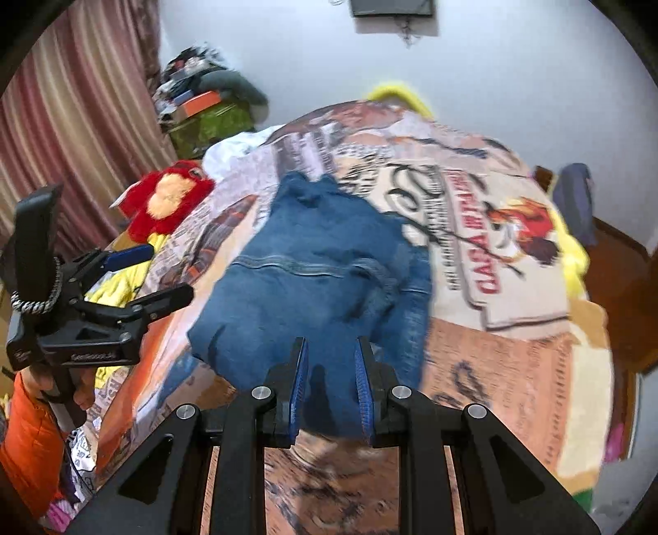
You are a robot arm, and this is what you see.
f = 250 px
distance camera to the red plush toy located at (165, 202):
0.55m
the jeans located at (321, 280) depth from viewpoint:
0.23m
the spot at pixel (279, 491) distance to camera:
0.15m
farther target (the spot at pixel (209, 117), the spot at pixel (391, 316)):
the spot at pixel (209, 117)
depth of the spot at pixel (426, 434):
0.06m
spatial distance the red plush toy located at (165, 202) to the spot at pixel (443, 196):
0.66m
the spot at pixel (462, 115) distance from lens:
1.01m
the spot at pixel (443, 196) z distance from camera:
0.35m
